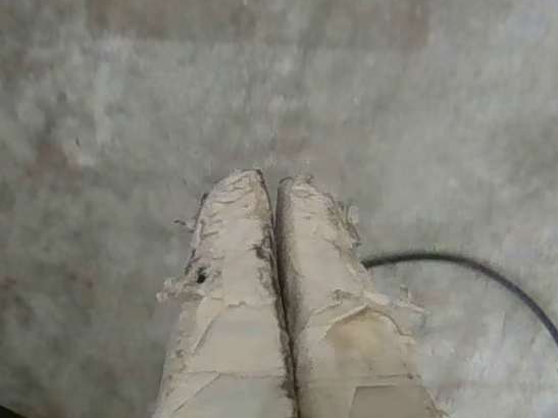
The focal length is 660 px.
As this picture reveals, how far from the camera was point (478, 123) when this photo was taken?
0.545 m

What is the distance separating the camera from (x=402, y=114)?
1.773 feet

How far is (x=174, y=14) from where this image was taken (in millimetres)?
523

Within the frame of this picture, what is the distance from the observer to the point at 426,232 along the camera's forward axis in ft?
1.808

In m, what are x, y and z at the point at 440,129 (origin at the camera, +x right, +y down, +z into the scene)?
(0.126, -0.063, 0.543)

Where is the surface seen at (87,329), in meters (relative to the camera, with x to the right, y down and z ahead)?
(-0.166, 0.104, 0.543)

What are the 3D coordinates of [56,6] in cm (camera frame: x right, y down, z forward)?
(-18.1, -16.3, 51.7)

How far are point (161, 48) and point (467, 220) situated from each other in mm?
285

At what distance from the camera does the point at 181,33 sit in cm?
52.4

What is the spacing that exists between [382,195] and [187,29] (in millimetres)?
207

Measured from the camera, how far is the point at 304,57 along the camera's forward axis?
1.745 feet

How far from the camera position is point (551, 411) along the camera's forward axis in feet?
1.886

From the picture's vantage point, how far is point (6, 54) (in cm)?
51.8

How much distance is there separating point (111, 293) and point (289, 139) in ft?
0.644

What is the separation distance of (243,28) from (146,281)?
0.729 ft

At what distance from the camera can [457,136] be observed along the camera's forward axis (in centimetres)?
54.5

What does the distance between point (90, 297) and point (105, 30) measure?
0.221m

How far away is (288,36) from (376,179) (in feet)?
0.445
